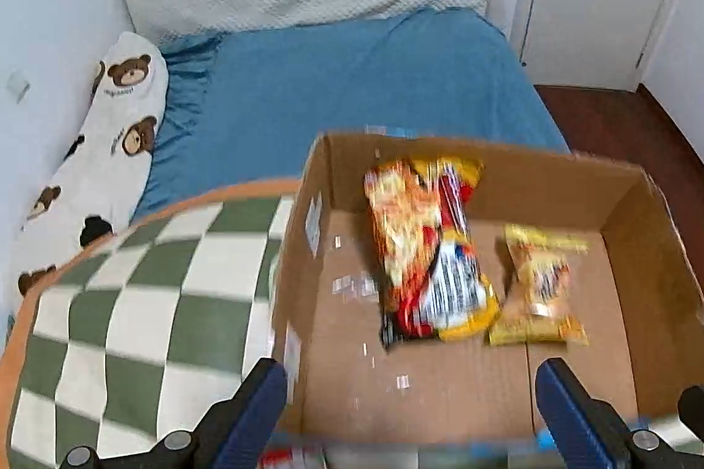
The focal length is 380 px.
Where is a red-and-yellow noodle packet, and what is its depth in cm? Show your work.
Location: (432, 253)
Endpoints: (420, 158), (443, 340)
Size in pixels = sqrt((443 - 420)^2 + (340 - 158)^2) = 183 px
True size: about 16.2 cm
Depth = focal length * true size / size in pixels = 380 * 16.2 / 183 = 33.6 cm
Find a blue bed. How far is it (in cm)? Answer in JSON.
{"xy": [356, 91], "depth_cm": 103.0}
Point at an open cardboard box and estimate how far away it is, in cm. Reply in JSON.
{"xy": [650, 234], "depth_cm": 32.9}
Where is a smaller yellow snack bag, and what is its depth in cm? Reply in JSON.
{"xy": [541, 287], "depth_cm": 32.6}
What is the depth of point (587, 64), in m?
1.718
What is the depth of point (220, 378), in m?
0.293
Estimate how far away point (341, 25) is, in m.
1.235
